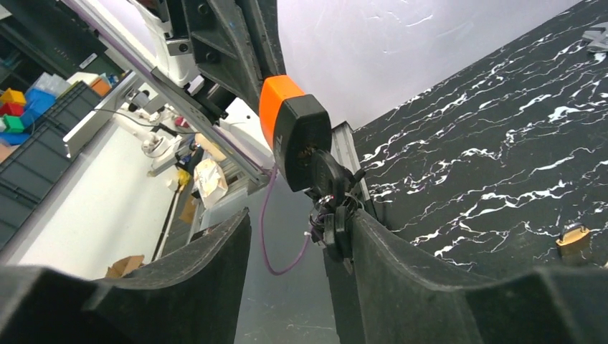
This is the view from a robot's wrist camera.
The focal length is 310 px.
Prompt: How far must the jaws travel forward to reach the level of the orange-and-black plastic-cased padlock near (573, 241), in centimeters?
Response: 9.0

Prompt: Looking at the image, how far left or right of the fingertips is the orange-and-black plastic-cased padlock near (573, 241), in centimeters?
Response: right by 33.4

